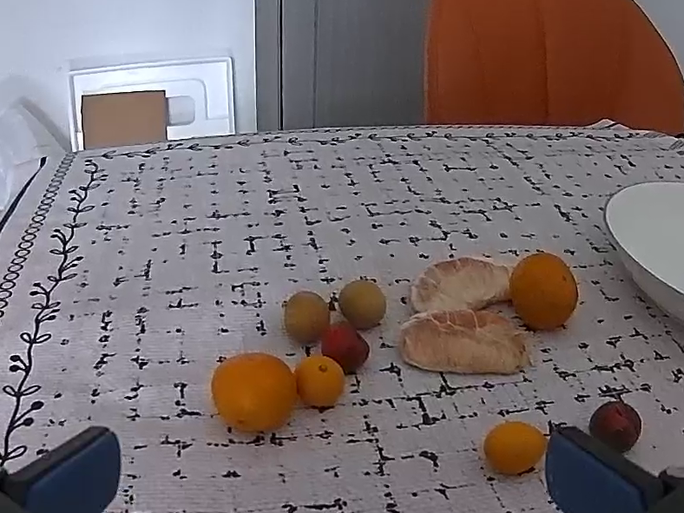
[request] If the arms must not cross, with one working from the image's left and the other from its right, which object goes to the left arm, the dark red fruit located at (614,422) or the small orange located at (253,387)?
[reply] the small orange
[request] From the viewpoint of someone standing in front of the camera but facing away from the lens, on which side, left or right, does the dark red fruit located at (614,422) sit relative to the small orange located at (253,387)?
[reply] right
